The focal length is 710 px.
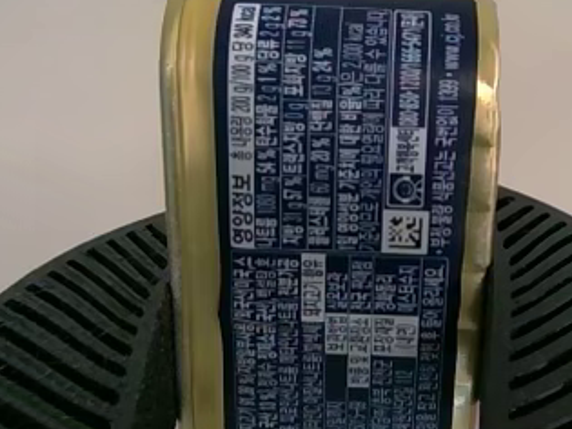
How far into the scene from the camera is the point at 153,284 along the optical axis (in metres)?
0.110

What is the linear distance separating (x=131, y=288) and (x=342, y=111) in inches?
1.63

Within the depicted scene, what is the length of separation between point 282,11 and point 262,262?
36mm

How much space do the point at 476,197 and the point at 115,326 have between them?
2.09 inches

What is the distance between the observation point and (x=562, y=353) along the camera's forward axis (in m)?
0.086

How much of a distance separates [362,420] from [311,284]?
24 millimetres

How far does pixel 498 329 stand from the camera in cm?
9.2

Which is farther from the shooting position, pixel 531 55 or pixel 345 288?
pixel 531 55

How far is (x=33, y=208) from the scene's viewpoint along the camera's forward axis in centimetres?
29.2

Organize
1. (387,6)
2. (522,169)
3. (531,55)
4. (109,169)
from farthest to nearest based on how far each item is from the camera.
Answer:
1. (531,55)
2. (522,169)
3. (109,169)
4. (387,6)

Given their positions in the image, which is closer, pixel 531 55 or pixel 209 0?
pixel 209 0

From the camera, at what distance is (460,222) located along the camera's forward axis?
0.100 meters

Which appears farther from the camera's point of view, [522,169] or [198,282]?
[522,169]

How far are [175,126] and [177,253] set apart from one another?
19mm

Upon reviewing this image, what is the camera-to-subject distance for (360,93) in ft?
0.319

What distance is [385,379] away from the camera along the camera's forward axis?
0.108 meters

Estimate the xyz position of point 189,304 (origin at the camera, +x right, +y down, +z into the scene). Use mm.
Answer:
(-14, 13, 108)

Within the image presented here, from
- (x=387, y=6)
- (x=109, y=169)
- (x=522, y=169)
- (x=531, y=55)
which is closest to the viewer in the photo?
(x=387, y=6)

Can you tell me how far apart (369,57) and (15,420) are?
62 millimetres

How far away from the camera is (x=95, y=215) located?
29.4 centimetres

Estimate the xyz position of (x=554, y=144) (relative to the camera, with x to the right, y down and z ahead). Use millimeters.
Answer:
(151, -39, 382)

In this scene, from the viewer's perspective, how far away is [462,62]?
0.095 m

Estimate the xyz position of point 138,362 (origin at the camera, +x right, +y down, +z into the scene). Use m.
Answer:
(-0.018, 0.019, 0.095)
